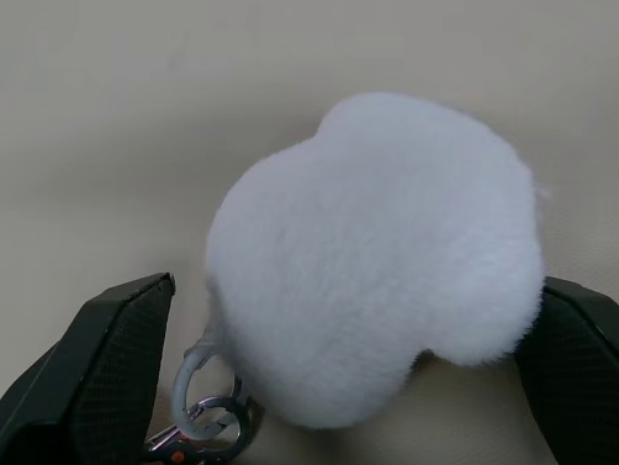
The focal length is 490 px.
Where along the depth axis is the point at (424, 193), counting from the camera?
=> approx. 8.6 cm
Where along the depth axis is the point at (421, 288), counting from the camera?
=> approx. 8.1 cm
Where along the depth axis is the point at (618, 349), counting from the camera?
=> approx. 6.8 cm
Where along the depth axis is the point at (358, 403), counting from the camera?
=> approx. 8.7 cm
